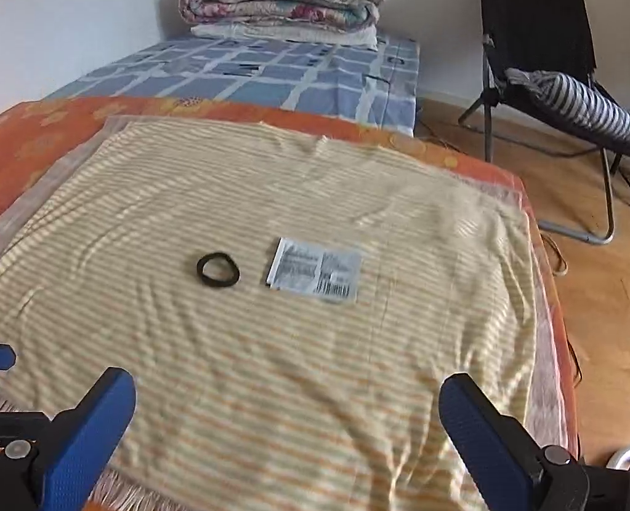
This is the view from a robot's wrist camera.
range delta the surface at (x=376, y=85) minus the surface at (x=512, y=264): 45.7 cm
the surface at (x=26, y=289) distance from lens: 29.1 cm
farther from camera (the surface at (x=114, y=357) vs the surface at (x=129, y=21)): The surface at (x=129, y=21)
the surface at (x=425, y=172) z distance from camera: 49.7 cm
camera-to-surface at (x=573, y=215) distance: 108.3 cm
